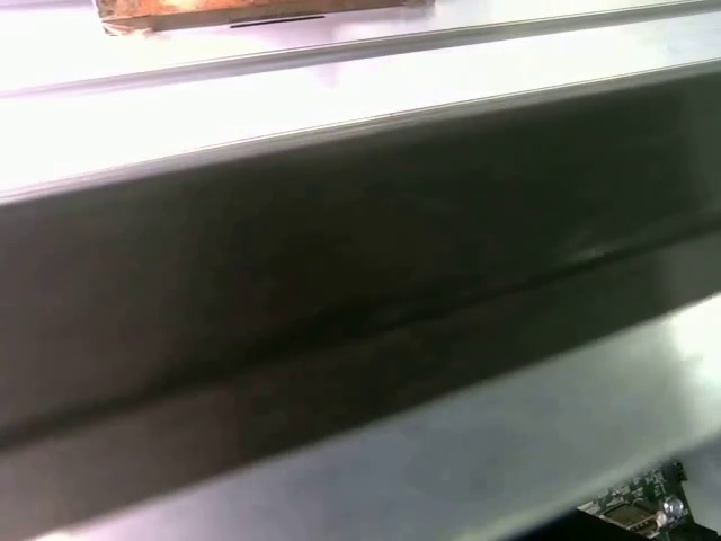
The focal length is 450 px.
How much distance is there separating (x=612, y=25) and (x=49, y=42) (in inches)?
11.21

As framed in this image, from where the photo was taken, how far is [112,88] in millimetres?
187

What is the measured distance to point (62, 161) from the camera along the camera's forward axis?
0.178 metres

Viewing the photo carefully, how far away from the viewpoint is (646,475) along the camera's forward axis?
0.186 metres

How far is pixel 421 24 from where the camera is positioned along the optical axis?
0.736ft

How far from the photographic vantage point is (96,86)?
0.609ft

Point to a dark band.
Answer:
(339, 283)

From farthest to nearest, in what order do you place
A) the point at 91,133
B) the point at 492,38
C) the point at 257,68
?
the point at 492,38 > the point at 257,68 > the point at 91,133

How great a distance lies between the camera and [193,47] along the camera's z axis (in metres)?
0.197

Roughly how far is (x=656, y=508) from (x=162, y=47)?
0.284 m

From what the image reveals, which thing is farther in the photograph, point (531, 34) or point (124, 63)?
point (531, 34)

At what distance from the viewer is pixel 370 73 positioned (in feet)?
0.704

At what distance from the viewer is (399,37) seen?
0.725 feet

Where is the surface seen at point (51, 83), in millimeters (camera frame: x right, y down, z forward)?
(-126, -79, 182)

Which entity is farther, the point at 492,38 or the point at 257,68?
the point at 492,38

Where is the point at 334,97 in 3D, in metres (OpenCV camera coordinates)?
(-0.011, -0.083, 0.208)

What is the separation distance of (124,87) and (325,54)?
0.090 m

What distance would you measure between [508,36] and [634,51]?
0.080 metres
